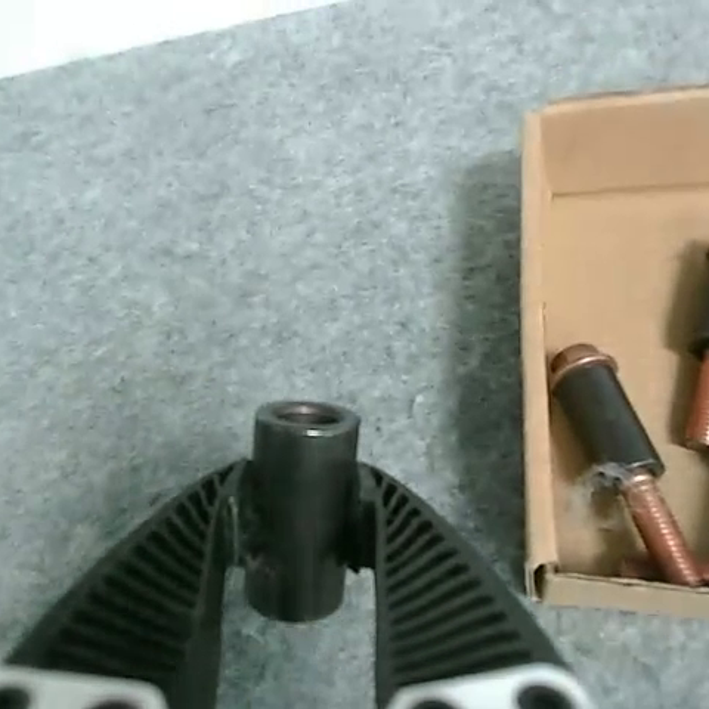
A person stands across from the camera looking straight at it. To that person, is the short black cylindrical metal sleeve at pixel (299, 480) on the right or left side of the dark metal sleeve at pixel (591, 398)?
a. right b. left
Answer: a
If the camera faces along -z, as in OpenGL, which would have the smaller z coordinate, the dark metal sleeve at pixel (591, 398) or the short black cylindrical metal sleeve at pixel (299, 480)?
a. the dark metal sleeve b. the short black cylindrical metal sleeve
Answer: a
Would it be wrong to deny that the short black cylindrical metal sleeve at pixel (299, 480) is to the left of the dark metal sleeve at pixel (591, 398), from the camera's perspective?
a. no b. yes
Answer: b
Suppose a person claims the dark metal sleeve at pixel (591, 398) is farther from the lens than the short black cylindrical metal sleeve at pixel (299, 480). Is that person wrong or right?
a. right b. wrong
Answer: a
